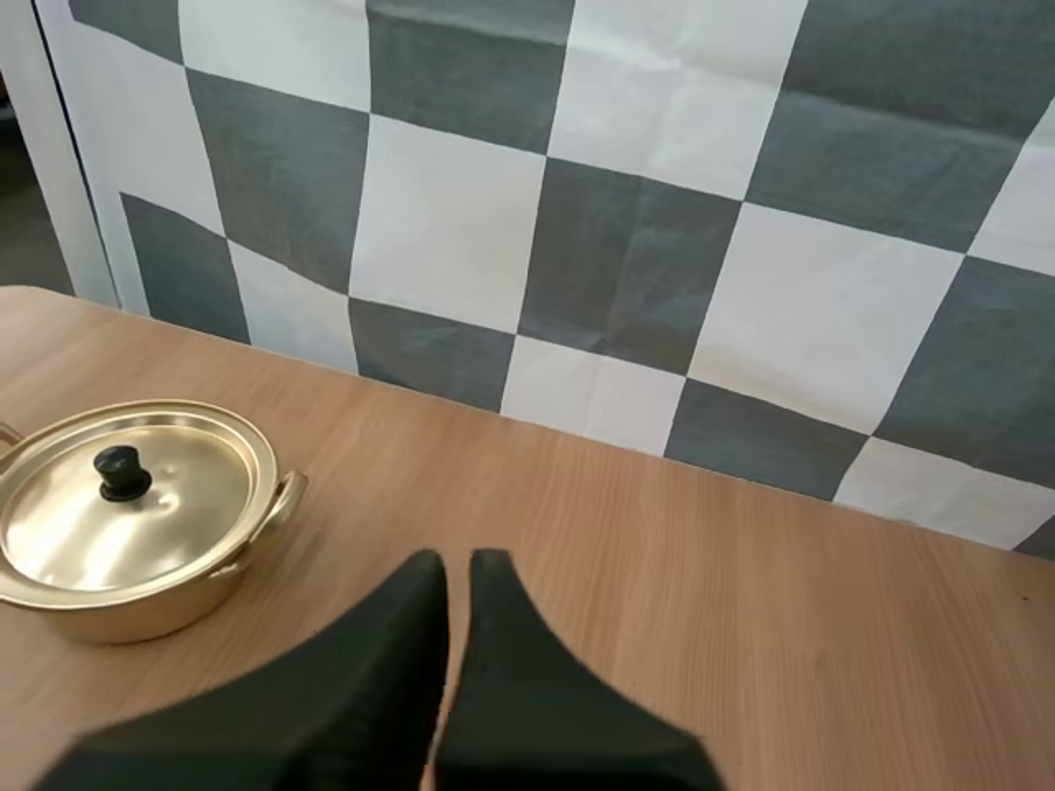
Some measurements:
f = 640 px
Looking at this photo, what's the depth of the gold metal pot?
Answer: approx. 36.9 centimetres
